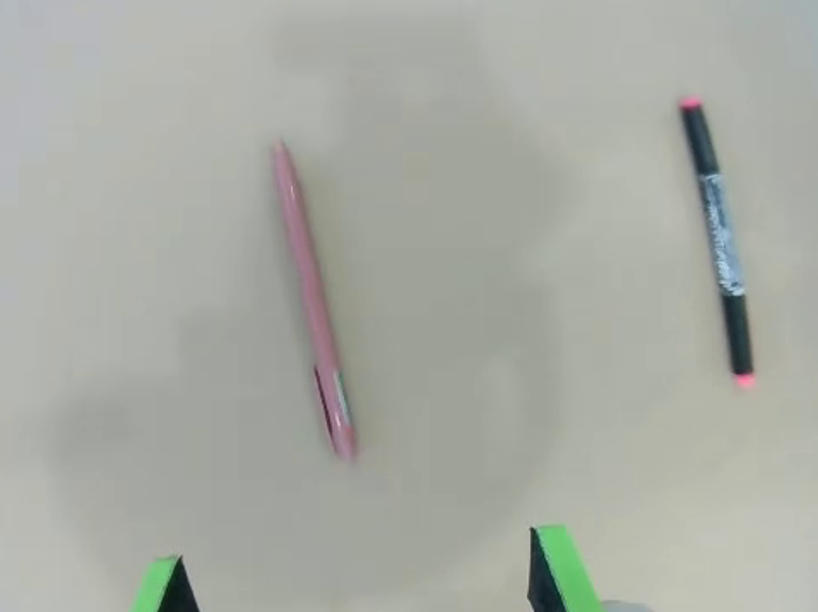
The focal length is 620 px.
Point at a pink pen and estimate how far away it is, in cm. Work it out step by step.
Pixel: (326, 366)
Endpoints: (279, 142), (346, 458)
Apparent size = √((346 − 279)² + (458 − 142)²) = 323 px
True size ≈ 14.4 cm
Depth = focal length × true size ÷ apparent size = 620 × 14.4 ÷ 323 = 27.6 cm
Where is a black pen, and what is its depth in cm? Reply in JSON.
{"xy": [711, 182], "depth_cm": 22.7}
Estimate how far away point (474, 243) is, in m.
0.252
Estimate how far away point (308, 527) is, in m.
0.307
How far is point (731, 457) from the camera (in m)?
0.280
